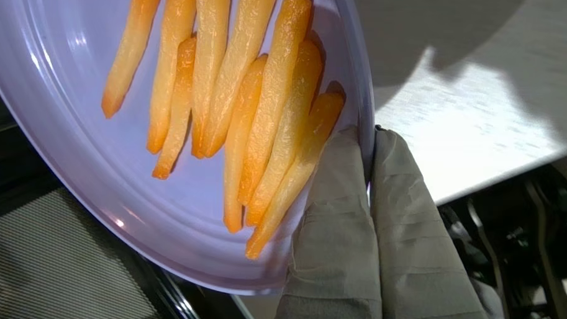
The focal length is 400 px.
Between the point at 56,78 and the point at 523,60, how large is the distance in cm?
22.1

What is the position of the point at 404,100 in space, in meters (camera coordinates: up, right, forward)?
(0.033, 0.066, 0.214)

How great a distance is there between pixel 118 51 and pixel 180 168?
59 millimetres

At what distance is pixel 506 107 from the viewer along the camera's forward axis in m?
0.186

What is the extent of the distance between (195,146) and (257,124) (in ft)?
0.135

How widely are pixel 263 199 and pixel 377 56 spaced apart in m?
0.105

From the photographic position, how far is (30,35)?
0.198 m

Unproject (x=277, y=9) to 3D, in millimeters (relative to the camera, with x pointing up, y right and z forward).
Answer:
(52, -2, 140)

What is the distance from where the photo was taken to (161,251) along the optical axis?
20.2 cm

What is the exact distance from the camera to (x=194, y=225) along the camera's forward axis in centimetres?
20.0

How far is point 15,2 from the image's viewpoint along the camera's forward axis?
0.624ft

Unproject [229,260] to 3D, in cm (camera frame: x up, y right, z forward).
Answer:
(-4.7, -2.4, 18.7)

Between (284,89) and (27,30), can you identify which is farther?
(27,30)

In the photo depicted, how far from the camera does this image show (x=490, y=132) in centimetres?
19.6

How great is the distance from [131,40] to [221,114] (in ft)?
0.187

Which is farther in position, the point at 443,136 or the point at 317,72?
the point at 443,136

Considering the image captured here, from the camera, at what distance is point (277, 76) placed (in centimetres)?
14.1

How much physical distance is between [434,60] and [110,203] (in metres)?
0.177

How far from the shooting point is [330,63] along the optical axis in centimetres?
13.6

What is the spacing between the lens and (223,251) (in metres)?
0.190

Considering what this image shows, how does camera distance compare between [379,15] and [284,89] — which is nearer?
[284,89]
